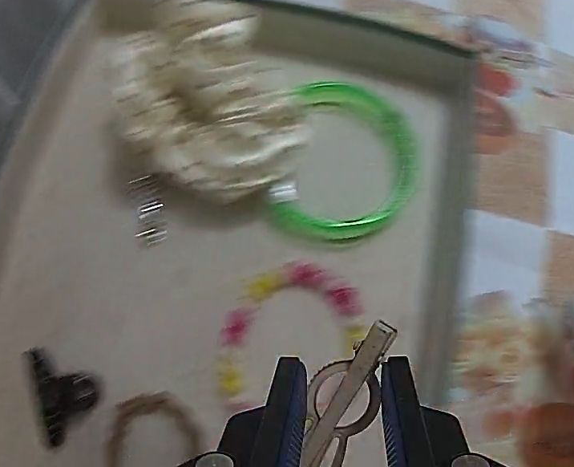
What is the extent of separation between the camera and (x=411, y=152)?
23.0cm

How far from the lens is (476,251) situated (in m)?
0.232

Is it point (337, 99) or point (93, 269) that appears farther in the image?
point (337, 99)

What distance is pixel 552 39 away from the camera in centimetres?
27.4

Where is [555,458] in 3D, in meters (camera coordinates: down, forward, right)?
(0.113, 0.201, 0.131)

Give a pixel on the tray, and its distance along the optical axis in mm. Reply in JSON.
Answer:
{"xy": [442, 210], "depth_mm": 230}

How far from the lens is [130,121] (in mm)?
198

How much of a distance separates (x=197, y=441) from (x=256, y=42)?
0.652 feet

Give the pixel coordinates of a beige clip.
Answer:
(345, 419)

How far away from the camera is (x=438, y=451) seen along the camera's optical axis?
0.084 m

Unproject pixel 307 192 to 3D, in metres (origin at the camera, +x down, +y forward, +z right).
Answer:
(-0.019, 0.231, 0.009)

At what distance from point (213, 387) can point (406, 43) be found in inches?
7.34

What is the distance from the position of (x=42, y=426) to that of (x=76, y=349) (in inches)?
1.55

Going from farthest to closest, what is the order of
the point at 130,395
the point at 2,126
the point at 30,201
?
the point at 2,126 > the point at 30,201 > the point at 130,395

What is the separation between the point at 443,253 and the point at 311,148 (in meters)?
0.080

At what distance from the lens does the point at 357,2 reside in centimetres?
27.2

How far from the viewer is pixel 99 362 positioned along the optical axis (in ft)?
0.677

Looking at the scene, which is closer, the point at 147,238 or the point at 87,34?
the point at 147,238

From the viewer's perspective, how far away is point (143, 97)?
200 millimetres
